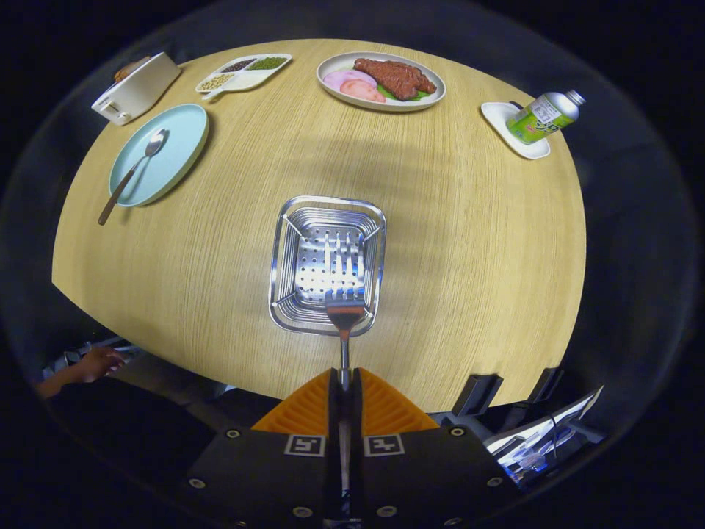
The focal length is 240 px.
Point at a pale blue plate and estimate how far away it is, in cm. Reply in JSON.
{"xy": [178, 157], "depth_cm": 24.6}
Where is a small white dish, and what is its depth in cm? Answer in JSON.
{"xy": [503, 121], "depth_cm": 25.5}
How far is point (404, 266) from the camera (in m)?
0.26
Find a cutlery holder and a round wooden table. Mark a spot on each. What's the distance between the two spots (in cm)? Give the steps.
Cutlery holder: at (289, 253), depth ≈ 25.8 cm
Round wooden table: at (472, 242), depth ≈ 25.8 cm
Gap across the image ≈ 21.4 cm
Depth gap = 25.8 - 25.8 = 0.0 cm
Total distance = sqrt(gap across the image^2 + depth gap^2) = sqrt(21.4^2 + 0.0^2) = 21.4 cm
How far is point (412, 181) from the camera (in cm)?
25.7
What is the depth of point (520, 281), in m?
0.26
